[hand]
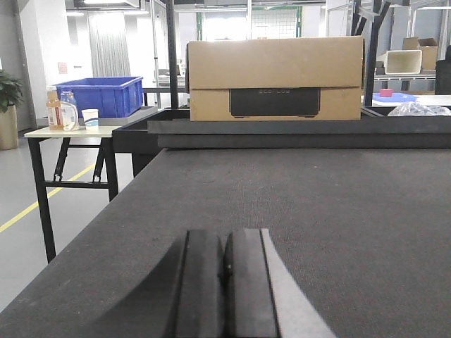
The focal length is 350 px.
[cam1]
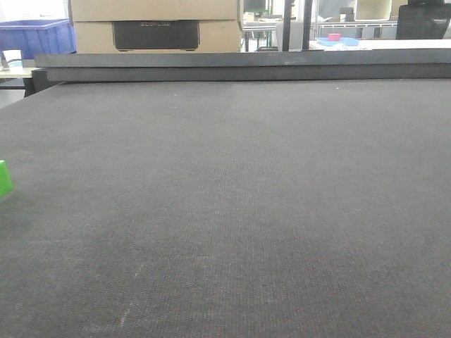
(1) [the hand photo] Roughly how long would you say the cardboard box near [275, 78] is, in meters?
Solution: 0.48 m
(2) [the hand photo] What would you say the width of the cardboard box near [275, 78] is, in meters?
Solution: 0.22 m
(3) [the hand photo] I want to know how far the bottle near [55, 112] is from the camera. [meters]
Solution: 1.54 m
